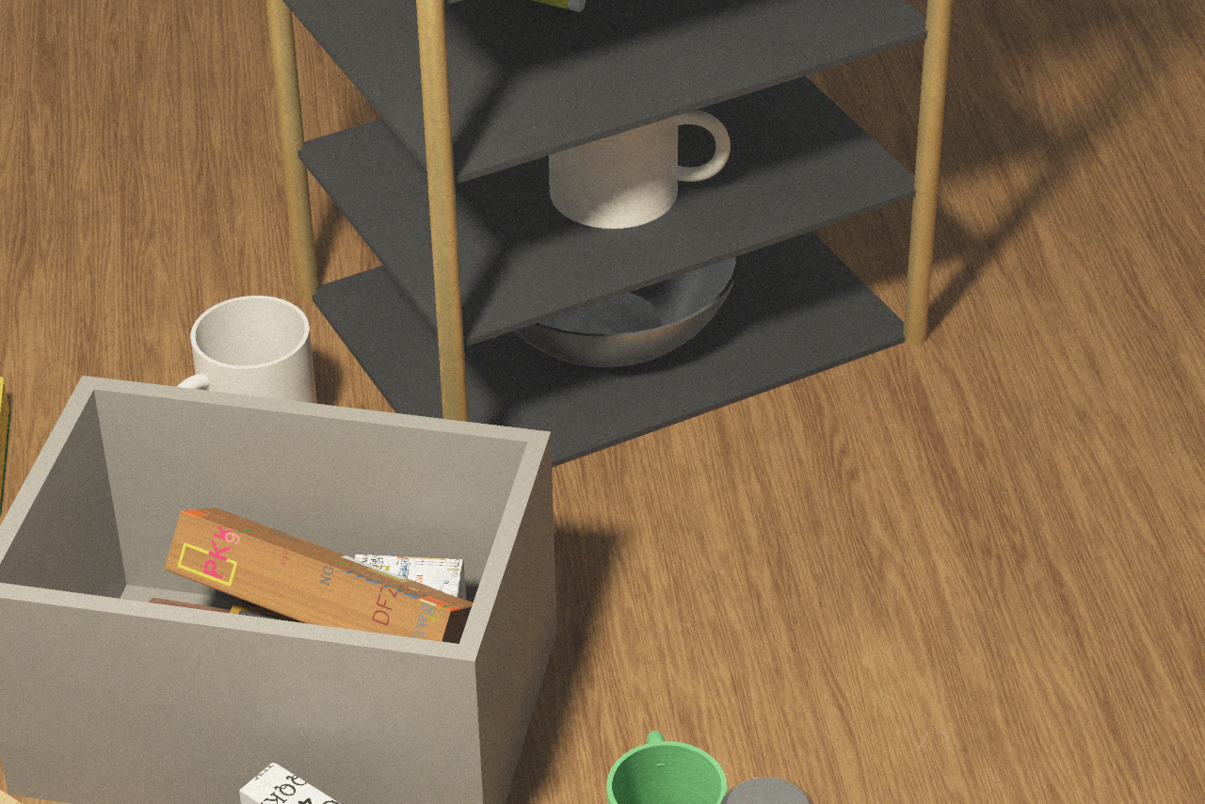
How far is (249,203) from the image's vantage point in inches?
85.09

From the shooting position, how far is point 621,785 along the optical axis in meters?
1.58

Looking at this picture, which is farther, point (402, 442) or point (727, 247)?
point (727, 247)

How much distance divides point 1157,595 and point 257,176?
80.2cm

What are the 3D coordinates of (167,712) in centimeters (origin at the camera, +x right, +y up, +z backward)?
(-25.4, -18.1, -160.9)

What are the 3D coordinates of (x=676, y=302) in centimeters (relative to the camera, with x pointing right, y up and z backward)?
(5.4, 7.3, -203.5)

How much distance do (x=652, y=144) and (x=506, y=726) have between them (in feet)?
1.43

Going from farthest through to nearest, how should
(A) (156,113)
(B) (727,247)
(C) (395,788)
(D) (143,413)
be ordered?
(A) (156,113) → (B) (727,247) → (D) (143,413) → (C) (395,788)

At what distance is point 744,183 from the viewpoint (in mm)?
1940

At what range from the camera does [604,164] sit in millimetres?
1867

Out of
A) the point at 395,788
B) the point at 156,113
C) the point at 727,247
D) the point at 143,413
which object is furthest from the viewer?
the point at 156,113

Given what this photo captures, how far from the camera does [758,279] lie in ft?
6.79

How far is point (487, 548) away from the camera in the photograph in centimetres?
173.8

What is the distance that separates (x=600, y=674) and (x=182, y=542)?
0.28 meters

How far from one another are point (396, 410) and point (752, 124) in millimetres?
330

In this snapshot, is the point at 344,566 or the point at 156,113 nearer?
the point at 344,566

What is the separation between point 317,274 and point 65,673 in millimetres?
555

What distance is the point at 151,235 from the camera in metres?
2.13

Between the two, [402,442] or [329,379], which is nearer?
[402,442]

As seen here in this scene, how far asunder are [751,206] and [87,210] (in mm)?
560

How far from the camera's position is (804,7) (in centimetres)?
187.3

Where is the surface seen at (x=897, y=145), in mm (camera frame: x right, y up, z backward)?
(236, 205, -2212)

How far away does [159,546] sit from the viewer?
1.80m
